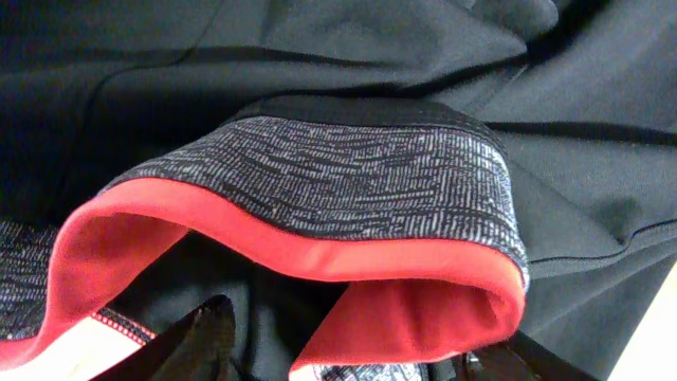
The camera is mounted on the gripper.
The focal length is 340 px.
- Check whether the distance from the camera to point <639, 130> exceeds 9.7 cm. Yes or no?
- Yes
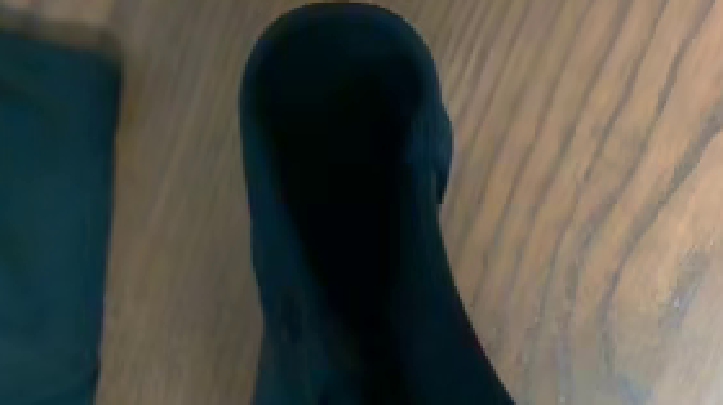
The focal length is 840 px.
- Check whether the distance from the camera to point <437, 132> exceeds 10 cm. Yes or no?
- Yes
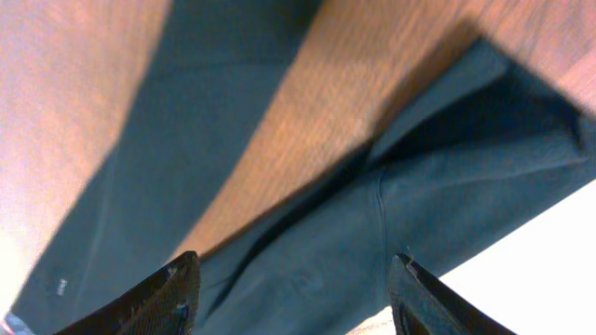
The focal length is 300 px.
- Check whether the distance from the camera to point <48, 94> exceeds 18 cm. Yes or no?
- Yes
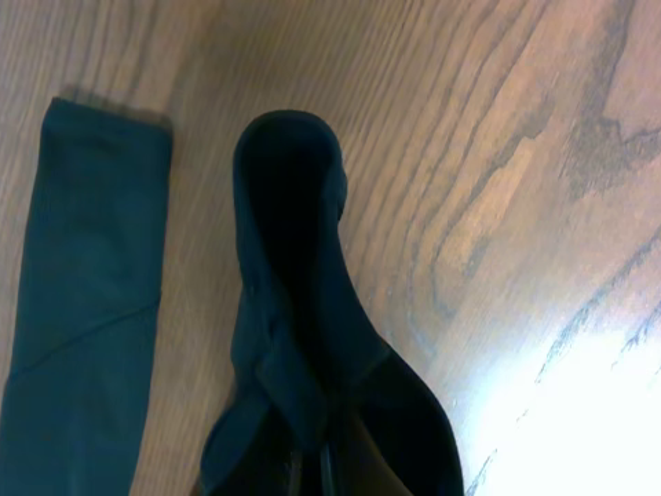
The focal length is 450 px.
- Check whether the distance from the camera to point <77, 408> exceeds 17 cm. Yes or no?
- Yes
